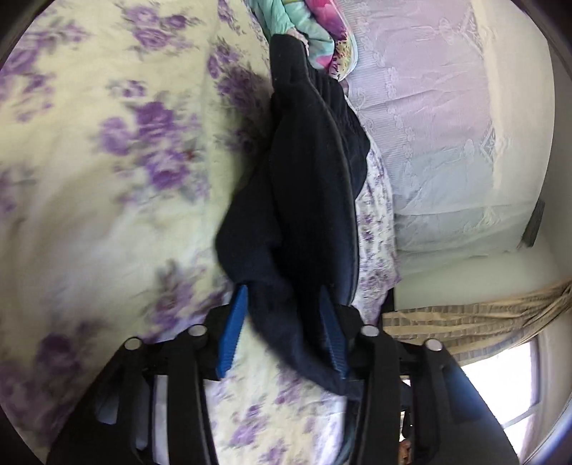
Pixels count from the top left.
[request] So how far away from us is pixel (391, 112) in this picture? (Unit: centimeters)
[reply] 54.0 centimeters.
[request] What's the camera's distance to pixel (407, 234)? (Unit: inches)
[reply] 32.1 inches.
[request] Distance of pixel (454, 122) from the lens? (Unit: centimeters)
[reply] 47.6 centimeters.
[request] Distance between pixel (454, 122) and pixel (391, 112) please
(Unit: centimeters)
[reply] 22.8 centimeters.
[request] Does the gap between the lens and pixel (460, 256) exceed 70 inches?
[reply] Nope.
